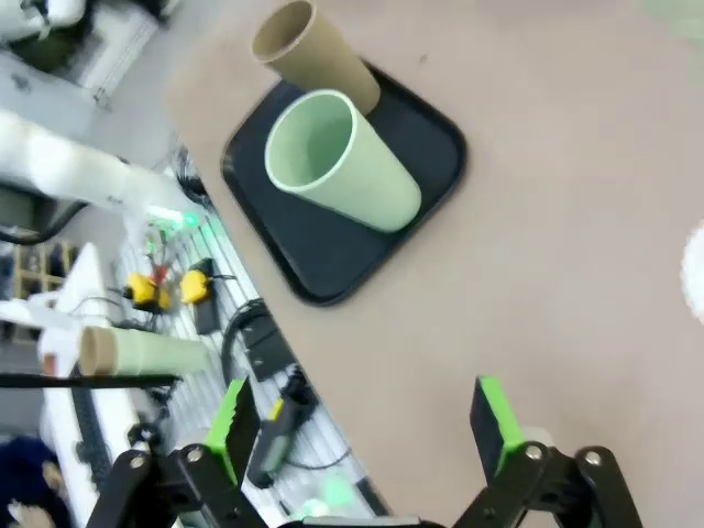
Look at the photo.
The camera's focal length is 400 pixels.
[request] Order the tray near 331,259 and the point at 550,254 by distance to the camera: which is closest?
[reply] The point at 550,254
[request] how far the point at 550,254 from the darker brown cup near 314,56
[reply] Roughly 0.298 m
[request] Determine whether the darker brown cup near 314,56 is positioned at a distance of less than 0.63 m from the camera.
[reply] Yep
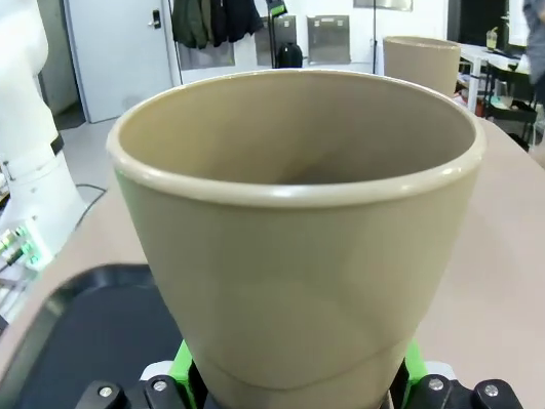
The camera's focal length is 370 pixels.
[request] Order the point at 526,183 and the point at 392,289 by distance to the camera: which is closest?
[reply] The point at 392,289
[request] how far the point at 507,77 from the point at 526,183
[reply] Roughly 2.200 m
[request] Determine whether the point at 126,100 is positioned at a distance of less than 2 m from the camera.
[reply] Nope
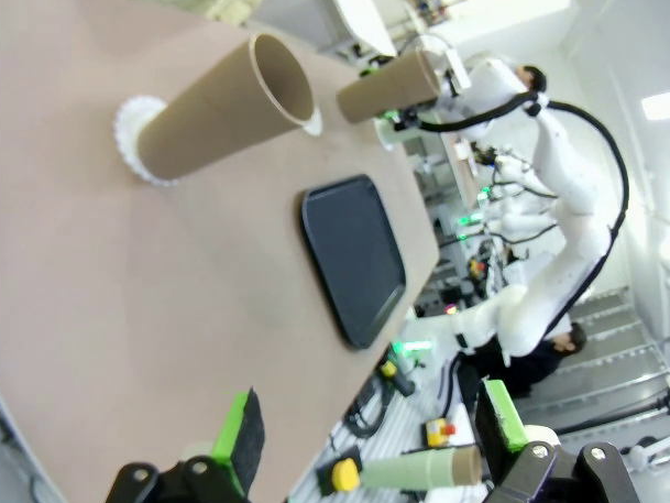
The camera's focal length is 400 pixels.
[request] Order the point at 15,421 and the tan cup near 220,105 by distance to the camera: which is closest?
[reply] The point at 15,421
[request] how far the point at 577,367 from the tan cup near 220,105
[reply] Roughly 4.815 m
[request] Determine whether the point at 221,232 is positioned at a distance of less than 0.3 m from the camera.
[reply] Nope
